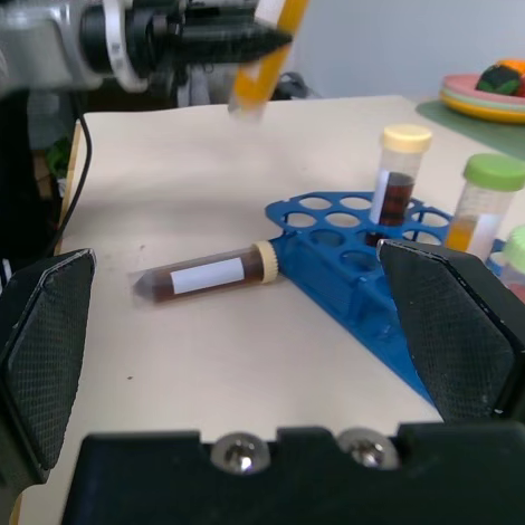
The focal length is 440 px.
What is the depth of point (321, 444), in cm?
5.0
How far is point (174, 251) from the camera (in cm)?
40.0
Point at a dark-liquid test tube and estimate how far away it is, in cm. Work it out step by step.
Position in the image: (404, 142)
Edge pixels: (378, 224), (410, 125)
Span in pixels = sqrt((410 - 378)**2 + (224 - 125)**2) = 104 px
True span ~ 7.6 cm
Depth = focal length * true span / span in pixels = 440 * 7.6 / 104 = 32.2 cm
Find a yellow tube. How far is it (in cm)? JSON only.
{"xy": [256, 78], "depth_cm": 30.4}
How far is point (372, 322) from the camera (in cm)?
28.5
